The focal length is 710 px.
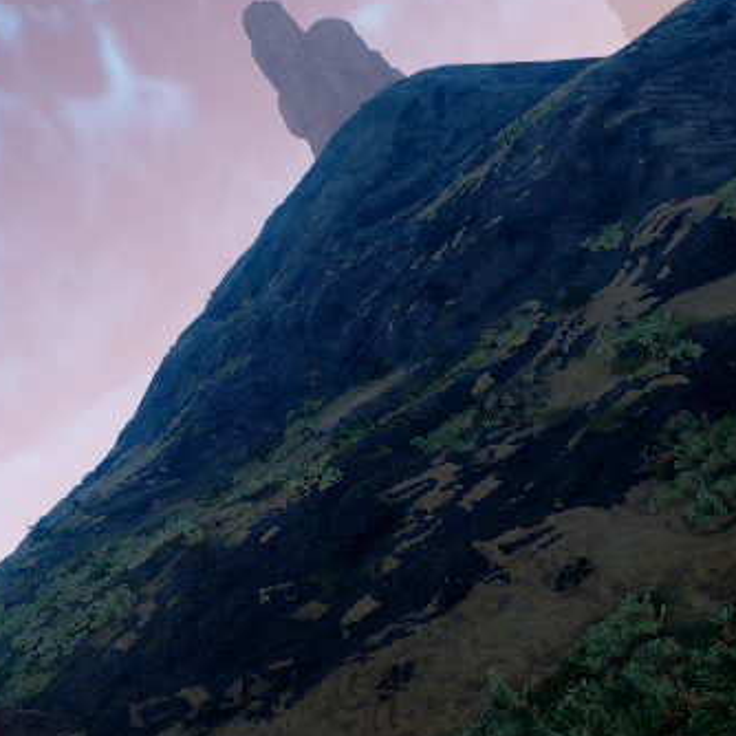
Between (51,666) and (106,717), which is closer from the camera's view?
(106,717)

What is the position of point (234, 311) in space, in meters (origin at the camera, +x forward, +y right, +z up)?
(41.85, -8.00, 3.07)

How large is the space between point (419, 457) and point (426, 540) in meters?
3.02

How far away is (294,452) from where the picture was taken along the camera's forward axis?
2135 centimetres

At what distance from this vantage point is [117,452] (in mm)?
36982

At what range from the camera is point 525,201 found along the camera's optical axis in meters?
22.5

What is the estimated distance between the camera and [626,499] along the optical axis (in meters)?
10.4

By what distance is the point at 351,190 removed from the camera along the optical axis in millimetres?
38282

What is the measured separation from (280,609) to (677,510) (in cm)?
670

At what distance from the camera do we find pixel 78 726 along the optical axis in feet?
38.4

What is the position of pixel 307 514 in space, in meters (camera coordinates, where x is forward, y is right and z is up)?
(14.18, -1.29, -3.07)

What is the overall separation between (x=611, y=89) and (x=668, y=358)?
1539cm

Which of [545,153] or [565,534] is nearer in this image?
[565,534]

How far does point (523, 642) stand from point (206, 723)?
214 inches

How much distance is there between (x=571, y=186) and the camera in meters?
21.7

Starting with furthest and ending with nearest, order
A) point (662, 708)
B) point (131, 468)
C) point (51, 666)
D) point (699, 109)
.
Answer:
point (131, 468)
point (699, 109)
point (51, 666)
point (662, 708)

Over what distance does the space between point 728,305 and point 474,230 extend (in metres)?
11.9

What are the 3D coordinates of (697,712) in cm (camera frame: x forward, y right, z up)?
(468, 223, -236)

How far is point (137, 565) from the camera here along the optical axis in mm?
16400

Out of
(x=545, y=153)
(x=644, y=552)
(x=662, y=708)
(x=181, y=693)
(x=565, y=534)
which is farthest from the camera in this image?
(x=545, y=153)

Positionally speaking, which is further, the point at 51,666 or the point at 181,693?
the point at 51,666

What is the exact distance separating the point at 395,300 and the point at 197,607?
1434cm

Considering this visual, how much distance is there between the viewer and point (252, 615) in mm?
12268
